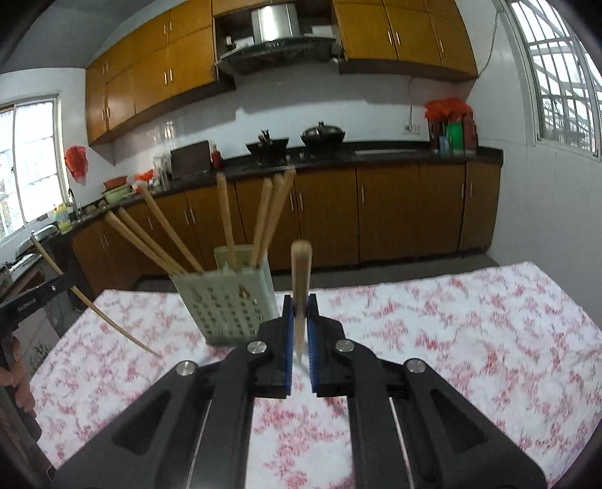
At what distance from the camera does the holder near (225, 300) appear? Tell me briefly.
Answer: Maybe 0.29m.
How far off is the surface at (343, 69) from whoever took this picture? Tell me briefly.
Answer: The depth is 1.40m.
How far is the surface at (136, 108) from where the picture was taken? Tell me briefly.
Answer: Approximately 1.33m.
